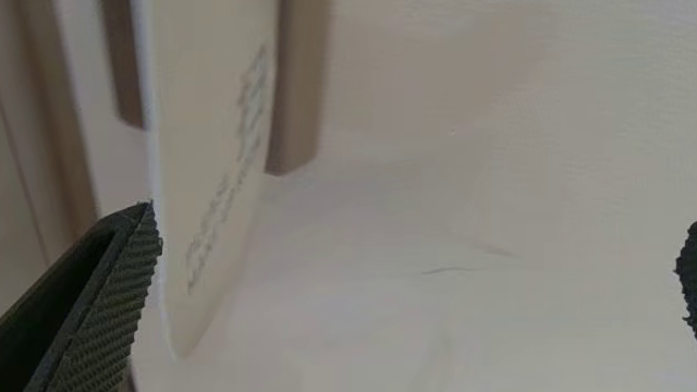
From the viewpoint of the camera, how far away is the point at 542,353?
245 millimetres

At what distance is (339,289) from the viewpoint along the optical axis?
0.279 m

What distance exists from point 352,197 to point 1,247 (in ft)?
1.925

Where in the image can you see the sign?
(205, 96)

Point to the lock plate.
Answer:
(215, 51)

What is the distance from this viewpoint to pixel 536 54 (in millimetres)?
186

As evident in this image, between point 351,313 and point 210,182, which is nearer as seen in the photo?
point 210,182

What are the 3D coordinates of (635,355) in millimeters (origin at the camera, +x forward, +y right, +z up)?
(227, 96, -53)

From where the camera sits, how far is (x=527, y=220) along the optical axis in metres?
0.216

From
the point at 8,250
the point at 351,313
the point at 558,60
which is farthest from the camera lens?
the point at 8,250

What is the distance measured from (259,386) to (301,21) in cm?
20.8

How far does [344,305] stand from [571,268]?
9.9cm

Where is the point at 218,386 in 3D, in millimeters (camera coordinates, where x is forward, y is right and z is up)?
(373, -71, -104)

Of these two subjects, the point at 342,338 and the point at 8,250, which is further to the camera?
the point at 8,250

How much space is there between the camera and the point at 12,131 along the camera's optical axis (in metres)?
0.673

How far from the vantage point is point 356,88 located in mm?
226

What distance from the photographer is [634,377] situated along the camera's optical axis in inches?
9.14

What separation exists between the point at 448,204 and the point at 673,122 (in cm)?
7.4

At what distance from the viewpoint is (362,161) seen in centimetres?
24.1
